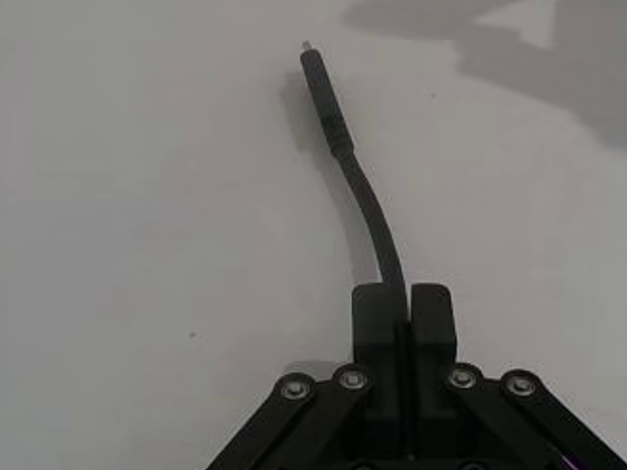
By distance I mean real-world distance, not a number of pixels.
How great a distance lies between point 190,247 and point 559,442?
11.9 cm

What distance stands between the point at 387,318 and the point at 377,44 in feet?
0.415

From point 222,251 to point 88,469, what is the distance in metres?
0.067

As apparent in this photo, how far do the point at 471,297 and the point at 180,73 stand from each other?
12.7cm

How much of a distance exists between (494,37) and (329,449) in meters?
0.172

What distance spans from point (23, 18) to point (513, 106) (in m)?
0.179

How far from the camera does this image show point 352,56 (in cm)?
25.8

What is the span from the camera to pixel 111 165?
0.777 ft

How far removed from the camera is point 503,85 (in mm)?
245

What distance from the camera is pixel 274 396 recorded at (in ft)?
0.490

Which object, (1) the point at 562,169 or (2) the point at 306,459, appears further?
(1) the point at 562,169

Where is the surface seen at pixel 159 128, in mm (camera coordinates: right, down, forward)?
(-48, -34, 245)

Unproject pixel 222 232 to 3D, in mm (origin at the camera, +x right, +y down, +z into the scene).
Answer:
(-26, -1, 219)

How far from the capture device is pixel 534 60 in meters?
0.251

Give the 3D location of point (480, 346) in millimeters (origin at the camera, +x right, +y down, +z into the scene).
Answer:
(43, 29, 189)

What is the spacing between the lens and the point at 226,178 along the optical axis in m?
0.230

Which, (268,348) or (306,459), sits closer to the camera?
(306,459)

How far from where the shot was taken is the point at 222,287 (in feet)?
0.681

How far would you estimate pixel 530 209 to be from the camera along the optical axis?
21.4 cm

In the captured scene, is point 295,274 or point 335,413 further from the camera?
point 295,274

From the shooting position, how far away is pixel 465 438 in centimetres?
14.5
